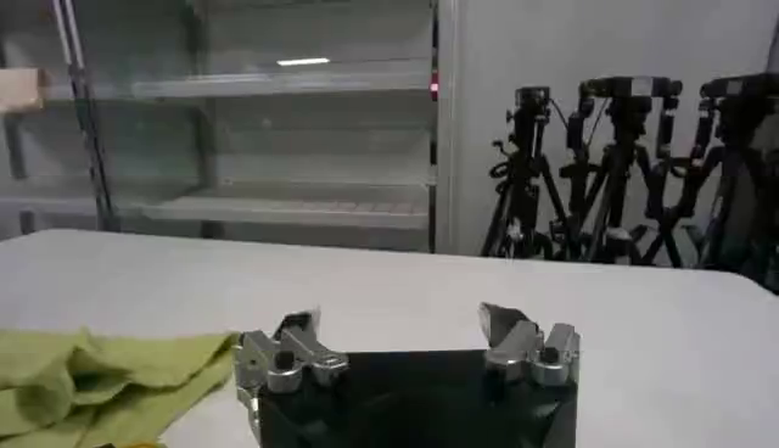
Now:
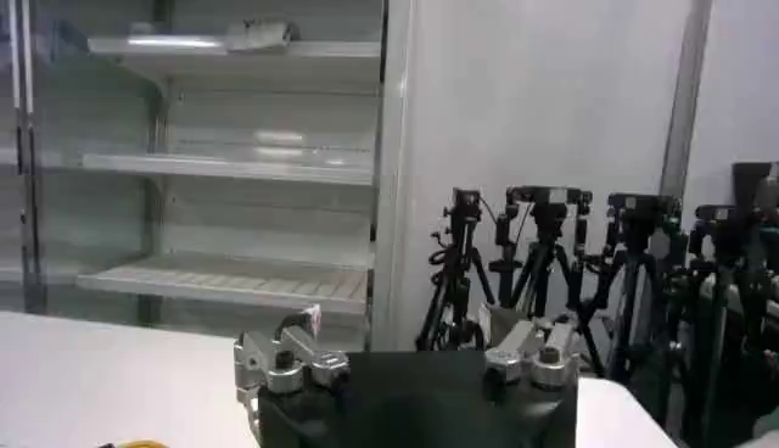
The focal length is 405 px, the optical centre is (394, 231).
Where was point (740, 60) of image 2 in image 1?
out of view
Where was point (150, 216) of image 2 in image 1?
[202, 148]
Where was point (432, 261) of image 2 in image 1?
[493, 174]
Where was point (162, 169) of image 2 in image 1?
[208, 92]
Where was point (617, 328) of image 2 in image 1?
[709, 235]
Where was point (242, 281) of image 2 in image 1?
[299, 205]
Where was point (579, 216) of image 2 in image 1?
[665, 111]
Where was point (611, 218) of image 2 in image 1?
[704, 112]
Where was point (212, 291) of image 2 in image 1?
[271, 215]
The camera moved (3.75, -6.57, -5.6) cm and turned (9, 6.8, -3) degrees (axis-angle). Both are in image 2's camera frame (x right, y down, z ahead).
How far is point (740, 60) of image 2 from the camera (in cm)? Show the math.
Match in image 1: out of view, so can't triangulate
Depth by eye ≈ 149.8 cm
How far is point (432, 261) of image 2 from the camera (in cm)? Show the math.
Match in image 1: (493, 174)
Lens distortion: small
With the camera's turn undone = (493, 174) rotated by (-9, -6.8, 3) degrees = (444, 242)
Parallax in y = 242 - 261 = -19 px
Pixels from centre = 242 - 231 = 11 px
Depth = (focal length × move down - pixels from centre × move ahead) / parallax = (405 × (-6.57) - 11 × (-5.6)) / (-19) = (-2660.85 - (-61.6)) / (-19) = -2599.25 / (-19) = 136.8 cm
